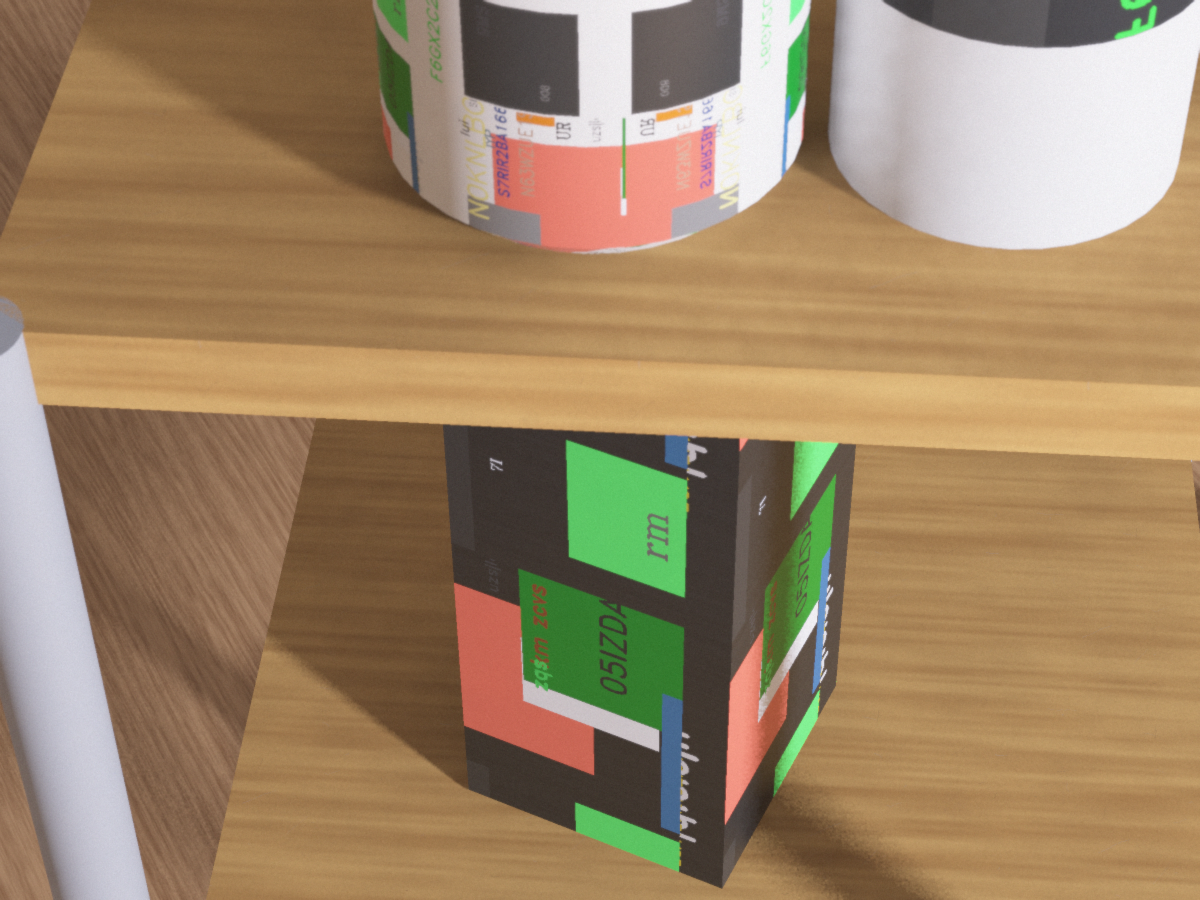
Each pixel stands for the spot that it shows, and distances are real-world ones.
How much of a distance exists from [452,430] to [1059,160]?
7.17 inches

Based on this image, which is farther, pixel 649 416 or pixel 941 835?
pixel 941 835

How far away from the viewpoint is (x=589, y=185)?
1.342 ft

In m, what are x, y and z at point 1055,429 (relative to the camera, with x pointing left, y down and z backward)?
(-0.072, -0.003, -0.411)

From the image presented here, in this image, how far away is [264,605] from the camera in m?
1.031

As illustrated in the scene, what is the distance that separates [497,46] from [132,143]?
3.38 inches

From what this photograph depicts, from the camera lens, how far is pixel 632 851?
629 millimetres

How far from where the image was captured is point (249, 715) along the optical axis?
66.3 centimetres

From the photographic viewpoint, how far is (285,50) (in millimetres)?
468

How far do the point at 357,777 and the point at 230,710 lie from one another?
0.354 metres

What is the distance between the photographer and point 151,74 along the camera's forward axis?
18.24 inches

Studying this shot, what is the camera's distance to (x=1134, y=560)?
0.699 m

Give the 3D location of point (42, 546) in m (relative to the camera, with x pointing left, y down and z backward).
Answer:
(0.095, 0.016, -0.440)

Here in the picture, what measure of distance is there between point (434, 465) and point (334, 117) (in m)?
0.281

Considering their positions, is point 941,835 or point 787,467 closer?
point 787,467

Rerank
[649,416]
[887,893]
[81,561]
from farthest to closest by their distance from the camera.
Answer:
[81,561] > [887,893] > [649,416]

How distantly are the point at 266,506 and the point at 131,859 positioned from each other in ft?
1.866

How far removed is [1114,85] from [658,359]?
3.28 inches

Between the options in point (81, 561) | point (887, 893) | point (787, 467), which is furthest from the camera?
point (81, 561)

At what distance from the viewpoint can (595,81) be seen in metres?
0.395

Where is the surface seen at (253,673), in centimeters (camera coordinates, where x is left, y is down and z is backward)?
(13.4, 8.7, -100.6)

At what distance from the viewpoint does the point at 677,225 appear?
16.46 inches

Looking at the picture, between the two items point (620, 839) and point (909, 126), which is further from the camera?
point (620, 839)
